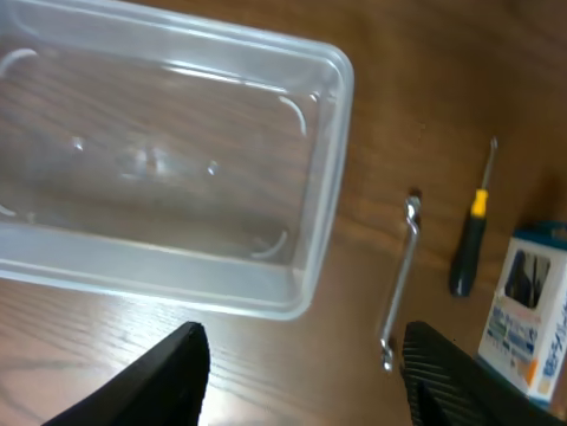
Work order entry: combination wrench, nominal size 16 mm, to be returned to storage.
What depth would a depth sensor at the camera report for the wrench located at (399, 284)? Roughly is fine. Say it as you would aloud.
thirty-six centimetres

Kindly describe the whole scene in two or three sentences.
A brown wooden surface is viewed from above, with a clear, empty plastic container on the left. To the right lie a silvery wrench, a hand tool with a dark handle and a yellow collar, and a white and blue box at the edge of the view. Two black gripper fingers extend into the picture from the bottom.

Let me know the depth of the small blue-and-white box located at (539, 308). Roughly is fine. Say it as you would aloud.
thirty centimetres

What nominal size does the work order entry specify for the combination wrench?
16 mm

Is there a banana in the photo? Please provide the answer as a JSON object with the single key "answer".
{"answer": "no"}

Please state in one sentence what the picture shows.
The picture shows a clear plastic container, a silvery wrench, a dark-handled tool with a yellow collar and a small box on a brown wooden surface, with two dark gripper fingers at the lower edge.

camera to the point located at (137, 176) distance pls
Roughly is fine. Say it as you would aloud.
thirty-five centimetres

